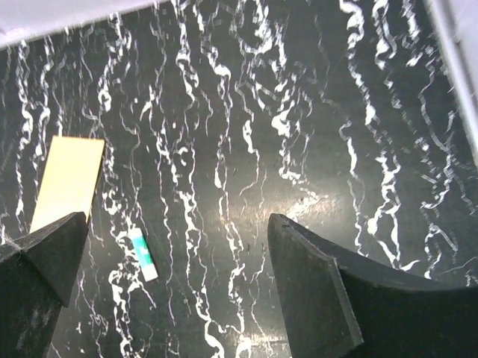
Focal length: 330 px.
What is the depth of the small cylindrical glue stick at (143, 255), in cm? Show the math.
Real size ~ 8.7 cm
Opposite edges: (133, 228), (152, 279)
Apparent size = sqrt((152 - 133)**2 + (279 - 228)**2) = 54 px
Depth = focal length * real size / apparent size = 330 * 8.7 / 54 = 53.2 cm
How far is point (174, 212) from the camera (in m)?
0.515
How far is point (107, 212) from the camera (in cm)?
54.5
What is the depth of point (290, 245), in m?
0.117
